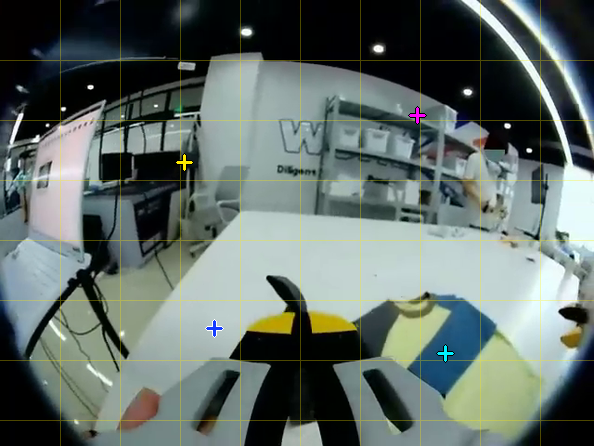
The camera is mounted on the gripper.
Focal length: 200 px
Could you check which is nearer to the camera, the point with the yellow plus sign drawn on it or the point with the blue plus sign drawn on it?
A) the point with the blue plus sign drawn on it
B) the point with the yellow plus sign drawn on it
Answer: A
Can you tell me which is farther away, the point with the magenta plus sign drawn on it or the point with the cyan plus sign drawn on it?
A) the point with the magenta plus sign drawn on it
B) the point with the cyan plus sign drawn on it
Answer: A
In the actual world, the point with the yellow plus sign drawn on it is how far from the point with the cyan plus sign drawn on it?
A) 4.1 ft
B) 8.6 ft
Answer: B
